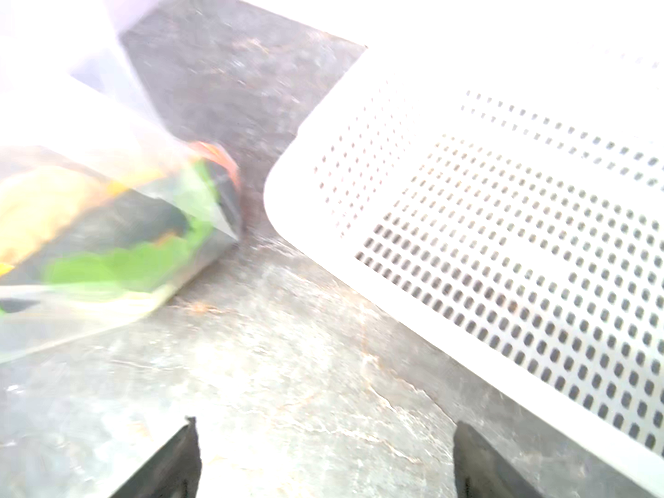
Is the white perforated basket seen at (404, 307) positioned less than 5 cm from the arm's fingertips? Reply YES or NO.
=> NO
